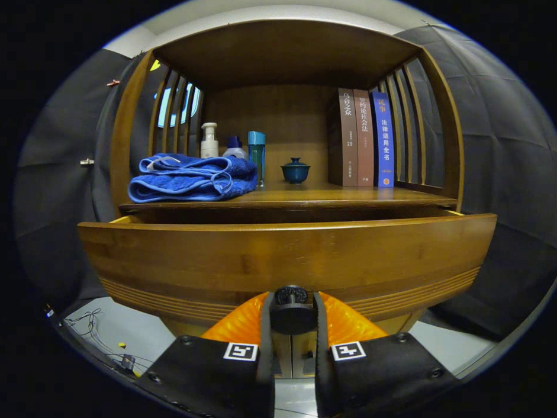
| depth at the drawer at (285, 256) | 14.9 cm |
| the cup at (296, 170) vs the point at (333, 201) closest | the point at (333, 201) |
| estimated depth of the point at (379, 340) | 5.7 cm |
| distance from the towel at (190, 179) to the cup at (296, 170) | 25.8 cm |
